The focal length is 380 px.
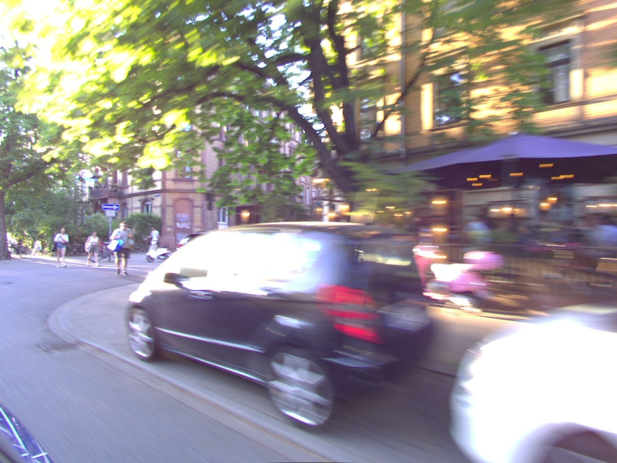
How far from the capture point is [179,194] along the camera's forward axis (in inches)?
1149

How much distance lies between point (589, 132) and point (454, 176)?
4.41m

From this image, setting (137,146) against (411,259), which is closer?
(411,259)

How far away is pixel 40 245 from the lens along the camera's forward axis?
83.6 ft

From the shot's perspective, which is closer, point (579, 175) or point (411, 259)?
point (411, 259)

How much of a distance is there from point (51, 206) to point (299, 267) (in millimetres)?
30457

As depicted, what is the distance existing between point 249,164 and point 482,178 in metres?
9.08

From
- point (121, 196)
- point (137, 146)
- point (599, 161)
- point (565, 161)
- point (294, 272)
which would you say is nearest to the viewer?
point (294, 272)

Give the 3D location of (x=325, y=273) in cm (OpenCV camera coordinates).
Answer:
(21, 50, 465)

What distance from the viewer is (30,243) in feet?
89.0

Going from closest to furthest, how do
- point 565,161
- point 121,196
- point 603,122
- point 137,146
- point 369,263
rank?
1. point 369,263
2. point 137,146
3. point 565,161
4. point 603,122
5. point 121,196

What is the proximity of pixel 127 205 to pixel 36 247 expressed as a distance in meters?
8.38

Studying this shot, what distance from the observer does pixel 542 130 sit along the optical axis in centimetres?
985

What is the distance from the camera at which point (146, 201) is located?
101ft

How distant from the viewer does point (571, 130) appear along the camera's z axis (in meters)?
11.8

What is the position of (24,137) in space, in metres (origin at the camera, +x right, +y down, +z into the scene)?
(-13.07, -4.22, 17.90)

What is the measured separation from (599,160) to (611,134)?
3113mm

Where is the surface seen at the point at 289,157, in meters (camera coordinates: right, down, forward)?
(-0.71, -2.73, 14.67)

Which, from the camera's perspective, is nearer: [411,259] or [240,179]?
[411,259]

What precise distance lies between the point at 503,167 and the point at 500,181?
31.2 inches

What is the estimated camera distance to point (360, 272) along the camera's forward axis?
4.32 metres

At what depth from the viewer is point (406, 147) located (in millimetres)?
15699

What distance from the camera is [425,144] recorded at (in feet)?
49.6
